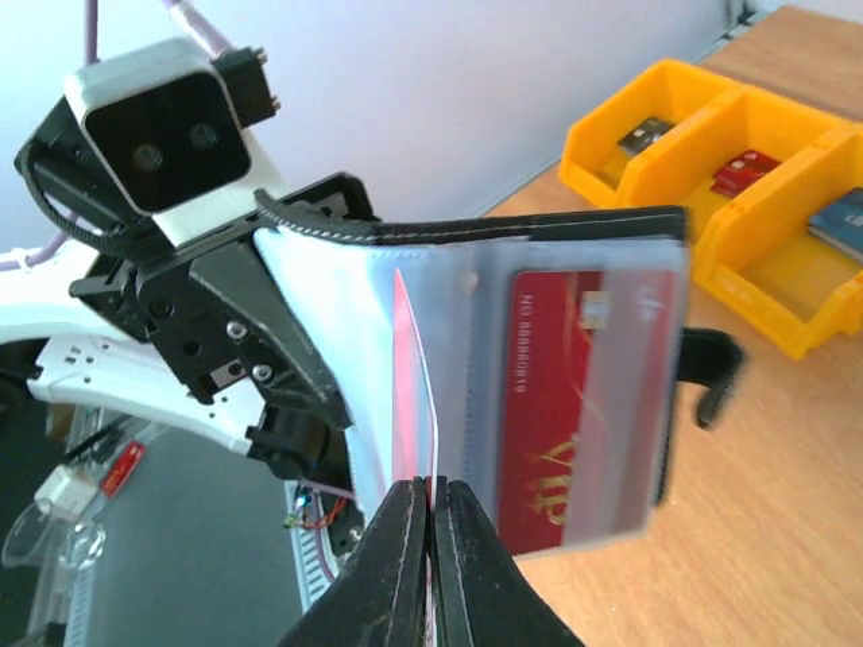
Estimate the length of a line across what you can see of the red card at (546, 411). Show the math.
Real size ~ 2.0 cm
Opposite edges: (504, 409), (579, 414)
Size in pixels = sqrt((579 - 504)**2 + (414 - 409)**2) = 75 px
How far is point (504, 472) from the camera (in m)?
0.14
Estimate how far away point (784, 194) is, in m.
0.46
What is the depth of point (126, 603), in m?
0.68
